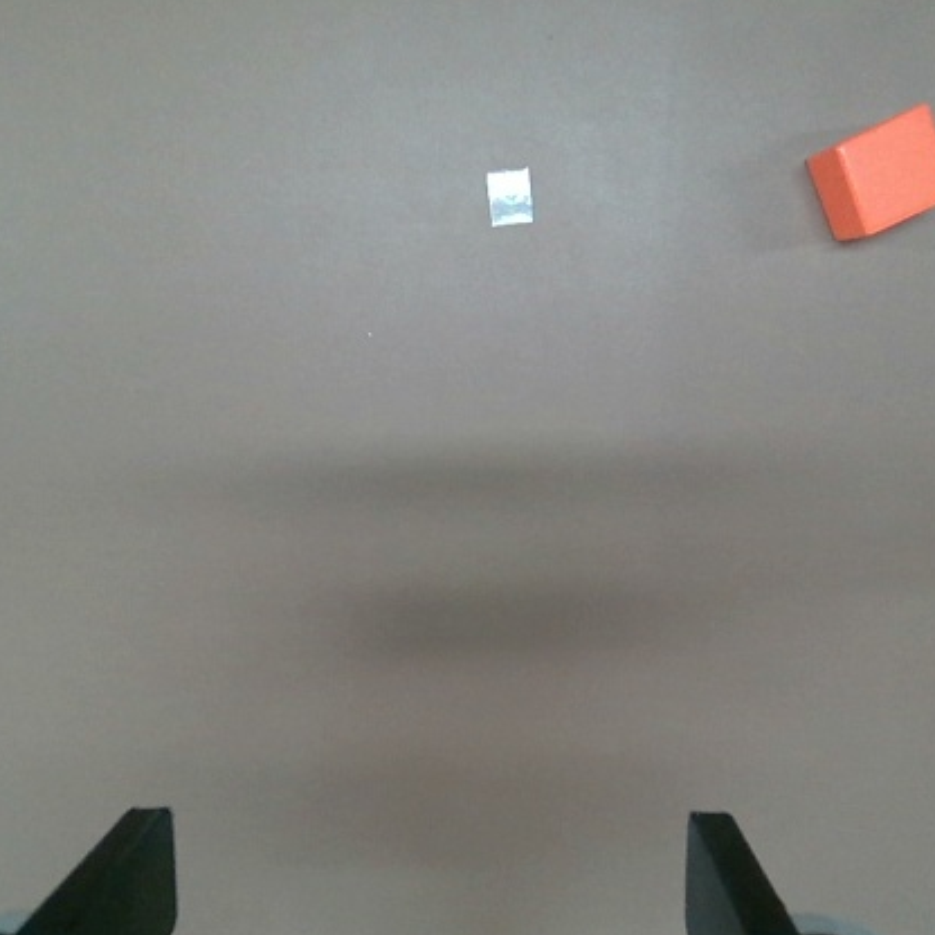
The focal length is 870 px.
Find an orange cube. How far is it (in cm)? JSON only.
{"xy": [882, 176], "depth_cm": 44.3}
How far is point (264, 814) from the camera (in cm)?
59.0
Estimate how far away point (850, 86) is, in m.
0.48
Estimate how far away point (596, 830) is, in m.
0.58
